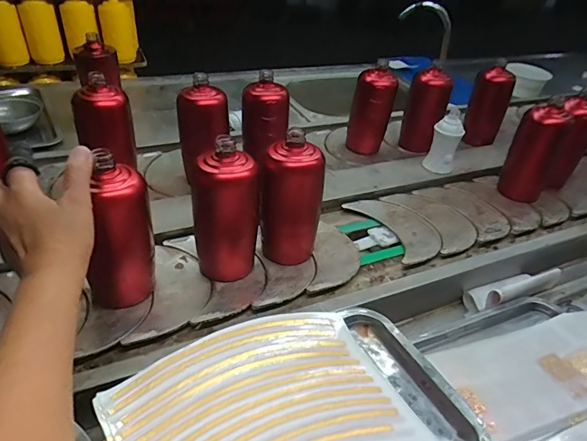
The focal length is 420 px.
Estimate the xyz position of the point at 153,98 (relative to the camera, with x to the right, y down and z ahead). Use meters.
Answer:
(-0.401, -0.351, 1.218)

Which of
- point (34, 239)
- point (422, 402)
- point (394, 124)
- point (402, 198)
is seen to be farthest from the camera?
point (394, 124)

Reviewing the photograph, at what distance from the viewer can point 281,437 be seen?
37.4cm

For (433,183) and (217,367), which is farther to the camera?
(433,183)

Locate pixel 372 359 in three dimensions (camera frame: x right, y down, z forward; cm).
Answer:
(8.4, 14.7, 44.9)

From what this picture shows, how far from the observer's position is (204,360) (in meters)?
0.421

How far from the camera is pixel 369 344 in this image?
1.527 ft

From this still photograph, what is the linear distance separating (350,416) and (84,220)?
0.974 feet

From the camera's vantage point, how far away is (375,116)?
2.823 feet

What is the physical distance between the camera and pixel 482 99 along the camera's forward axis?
3.150ft

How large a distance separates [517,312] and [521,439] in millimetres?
186

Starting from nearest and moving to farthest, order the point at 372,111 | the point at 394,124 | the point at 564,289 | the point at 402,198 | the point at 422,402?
the point at 422,402 < the point at 564,289 < the point at 402,198 < the point at 372,111 < the point at 394,124

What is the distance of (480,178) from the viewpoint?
33.43 inches

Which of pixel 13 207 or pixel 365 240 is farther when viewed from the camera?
pixel 365 240

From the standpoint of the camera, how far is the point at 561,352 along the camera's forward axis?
1.736 ft

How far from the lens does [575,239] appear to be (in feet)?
2.312

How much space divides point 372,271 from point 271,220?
0.540 ft

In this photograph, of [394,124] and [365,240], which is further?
[394,124]

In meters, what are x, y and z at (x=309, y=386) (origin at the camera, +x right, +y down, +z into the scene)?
(0.016, 0.164, 0.418)

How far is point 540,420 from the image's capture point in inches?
17.94

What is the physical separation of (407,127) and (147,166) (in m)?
0.621

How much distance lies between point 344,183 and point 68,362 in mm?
553

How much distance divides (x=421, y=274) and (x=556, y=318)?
0.181 metres
